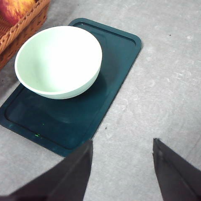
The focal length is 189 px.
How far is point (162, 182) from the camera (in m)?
0.103
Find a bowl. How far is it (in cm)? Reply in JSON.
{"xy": [59, 61], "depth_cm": 34.3}
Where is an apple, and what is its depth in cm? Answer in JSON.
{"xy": [13, 8], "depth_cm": 34.5}
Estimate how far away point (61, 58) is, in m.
0.344
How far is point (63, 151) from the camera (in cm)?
28.6
